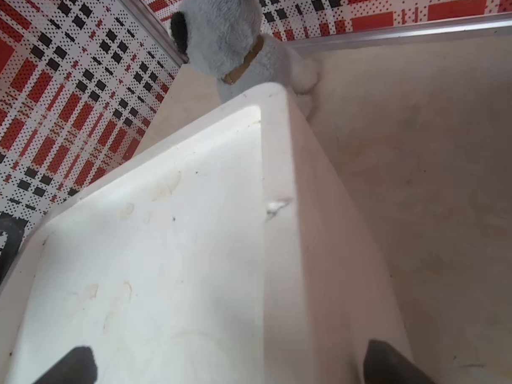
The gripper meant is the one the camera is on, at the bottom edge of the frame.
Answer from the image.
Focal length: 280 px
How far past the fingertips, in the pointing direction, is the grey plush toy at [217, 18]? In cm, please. 35 centimetres
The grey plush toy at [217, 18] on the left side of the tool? yes
